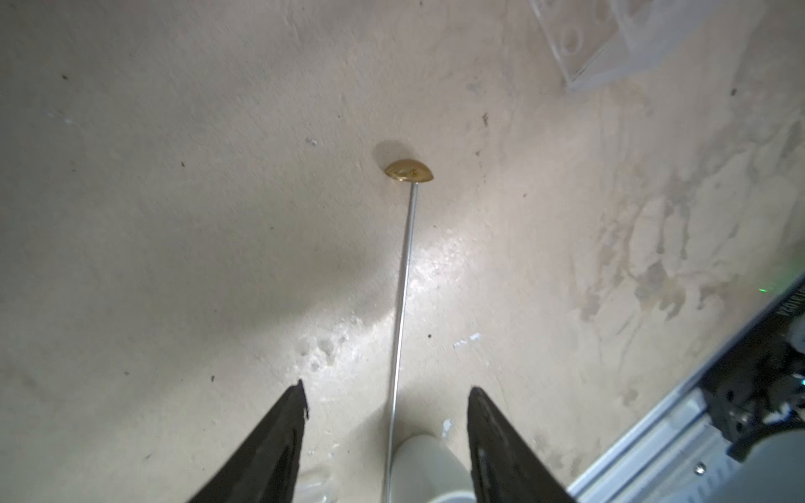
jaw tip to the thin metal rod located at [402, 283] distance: 2.0 inches.
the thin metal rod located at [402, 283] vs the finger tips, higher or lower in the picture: Higher.
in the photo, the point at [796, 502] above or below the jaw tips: Below.
